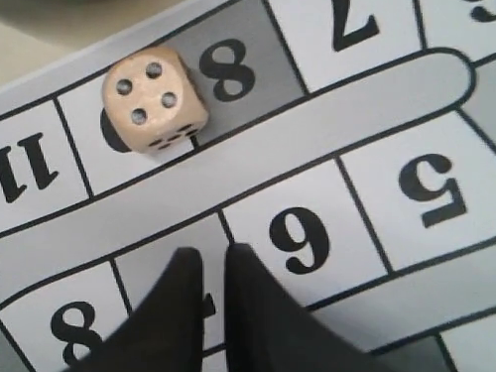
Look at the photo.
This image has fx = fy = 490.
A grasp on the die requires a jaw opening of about 3.0 cm.
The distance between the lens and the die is 16.2 cm.
